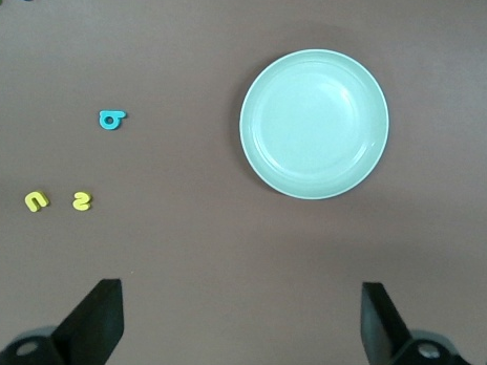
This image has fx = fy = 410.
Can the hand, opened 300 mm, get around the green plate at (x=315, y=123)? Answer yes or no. Yes
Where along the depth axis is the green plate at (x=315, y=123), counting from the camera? 553 mm
